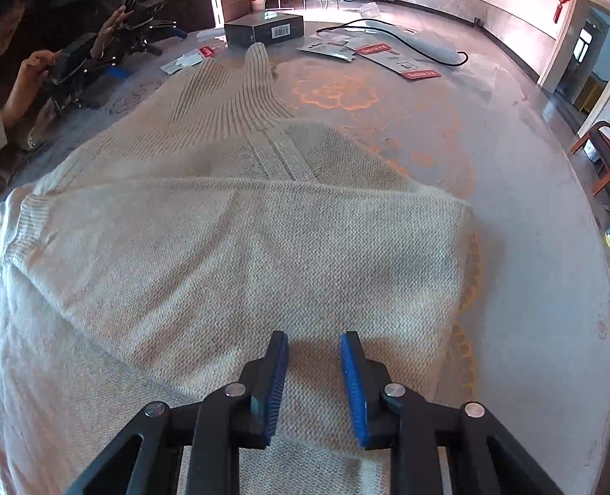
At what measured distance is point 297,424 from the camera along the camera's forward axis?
97 mm

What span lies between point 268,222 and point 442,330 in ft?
0.360

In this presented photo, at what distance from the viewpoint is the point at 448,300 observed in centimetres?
11.7

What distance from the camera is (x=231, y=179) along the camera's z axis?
17.3 centimetres

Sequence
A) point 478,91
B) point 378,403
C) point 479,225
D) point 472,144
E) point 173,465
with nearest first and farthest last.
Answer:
point 173,465 < point 378,403 < point 479,225 < point 472,144 < point 478,91

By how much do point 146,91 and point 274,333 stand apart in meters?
0.419

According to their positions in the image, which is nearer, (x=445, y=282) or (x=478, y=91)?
(x=445, y=282)

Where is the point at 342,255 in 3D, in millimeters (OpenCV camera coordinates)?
(19, 4, 137)

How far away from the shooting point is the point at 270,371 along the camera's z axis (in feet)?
0.279

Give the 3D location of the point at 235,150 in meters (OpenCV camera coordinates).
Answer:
(-0.055, -0.077, 0.196)

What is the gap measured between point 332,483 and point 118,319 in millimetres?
144

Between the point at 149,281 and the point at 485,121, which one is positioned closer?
the point at 149,281

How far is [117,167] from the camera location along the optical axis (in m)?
0.197

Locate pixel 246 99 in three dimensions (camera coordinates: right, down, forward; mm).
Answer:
(-61, -152, 239)

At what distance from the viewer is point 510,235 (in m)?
0.167

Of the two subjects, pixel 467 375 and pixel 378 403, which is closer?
pixel 378 403

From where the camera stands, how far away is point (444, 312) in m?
0.115

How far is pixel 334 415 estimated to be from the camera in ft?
0.322

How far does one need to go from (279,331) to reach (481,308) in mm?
128

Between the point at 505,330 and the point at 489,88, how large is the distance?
408 mm

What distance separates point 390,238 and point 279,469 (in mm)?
131

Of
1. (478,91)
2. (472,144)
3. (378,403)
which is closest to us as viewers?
(378,403)

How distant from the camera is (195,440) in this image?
0.169 ft
